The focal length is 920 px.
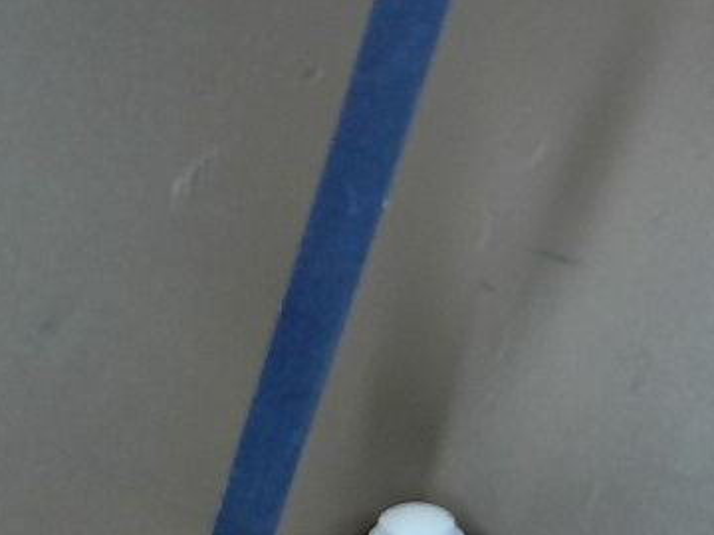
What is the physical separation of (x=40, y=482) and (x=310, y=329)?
50 mm

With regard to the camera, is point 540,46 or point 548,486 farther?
point 548,486

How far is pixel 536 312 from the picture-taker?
141mm

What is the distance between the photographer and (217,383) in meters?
0.14

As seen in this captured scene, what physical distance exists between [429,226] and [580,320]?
2.8cm

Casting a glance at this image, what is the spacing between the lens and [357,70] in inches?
5.06

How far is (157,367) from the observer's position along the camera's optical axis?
0.14 metres

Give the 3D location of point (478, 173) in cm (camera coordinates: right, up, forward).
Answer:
(1.8, 1.4, 13.4)

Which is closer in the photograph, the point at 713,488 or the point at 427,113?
the point at 427,113

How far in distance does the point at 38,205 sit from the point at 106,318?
1.9 cm

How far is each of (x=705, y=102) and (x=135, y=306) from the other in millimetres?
88

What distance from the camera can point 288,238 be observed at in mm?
135

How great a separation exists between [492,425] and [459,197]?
3.8 centimetres

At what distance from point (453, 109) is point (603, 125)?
2.2 cm

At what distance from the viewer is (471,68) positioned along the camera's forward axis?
129 mm

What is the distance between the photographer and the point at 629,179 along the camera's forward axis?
0.14 metres

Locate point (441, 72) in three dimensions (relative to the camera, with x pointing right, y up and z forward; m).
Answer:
(0.012, 0.027, 0.129)

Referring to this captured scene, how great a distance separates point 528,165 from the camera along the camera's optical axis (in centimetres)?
13.4

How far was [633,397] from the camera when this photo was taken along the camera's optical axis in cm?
14.6

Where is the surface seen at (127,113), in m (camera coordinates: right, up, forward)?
(-0.032, 0.021, 0.128)
